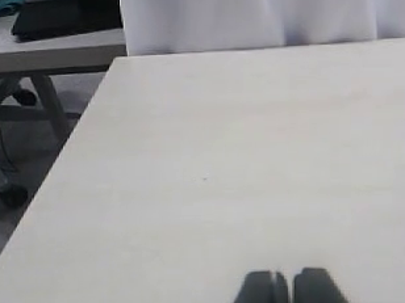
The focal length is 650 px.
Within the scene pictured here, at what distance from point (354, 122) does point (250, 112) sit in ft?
0.30

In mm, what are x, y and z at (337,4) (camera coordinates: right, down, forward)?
(130, -143, 621)

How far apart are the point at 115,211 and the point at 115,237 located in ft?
0.10

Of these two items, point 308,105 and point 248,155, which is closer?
point 248,155

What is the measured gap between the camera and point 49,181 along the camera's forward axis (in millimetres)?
513

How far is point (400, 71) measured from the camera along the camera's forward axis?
57.3cm

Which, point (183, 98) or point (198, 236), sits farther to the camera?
point (183, 98)

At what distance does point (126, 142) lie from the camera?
0.55 m

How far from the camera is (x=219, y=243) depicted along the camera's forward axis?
16.42 inches

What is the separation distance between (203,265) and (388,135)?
187 millimetres

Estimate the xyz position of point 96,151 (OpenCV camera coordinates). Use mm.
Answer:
(-85, 0, 541)

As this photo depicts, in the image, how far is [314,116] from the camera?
0.53 meters

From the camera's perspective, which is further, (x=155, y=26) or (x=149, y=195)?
(x=155, y=26)

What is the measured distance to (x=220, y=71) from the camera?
62.9cm

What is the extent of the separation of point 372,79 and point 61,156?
0.28m

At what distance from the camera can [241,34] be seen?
2.151ft

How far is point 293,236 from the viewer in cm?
40.9

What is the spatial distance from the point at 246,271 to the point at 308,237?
0.155ft

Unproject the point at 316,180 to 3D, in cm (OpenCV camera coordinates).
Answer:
(8.1, 2.1, 45.6)

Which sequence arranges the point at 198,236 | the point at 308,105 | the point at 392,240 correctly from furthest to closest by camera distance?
1. the point at 308,105
2. the point at 198,236
3. the point at 392,240

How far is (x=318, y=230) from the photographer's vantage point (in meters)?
0.41

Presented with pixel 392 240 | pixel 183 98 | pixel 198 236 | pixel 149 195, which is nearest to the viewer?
pixel 392 240

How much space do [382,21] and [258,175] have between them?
0.25 meters
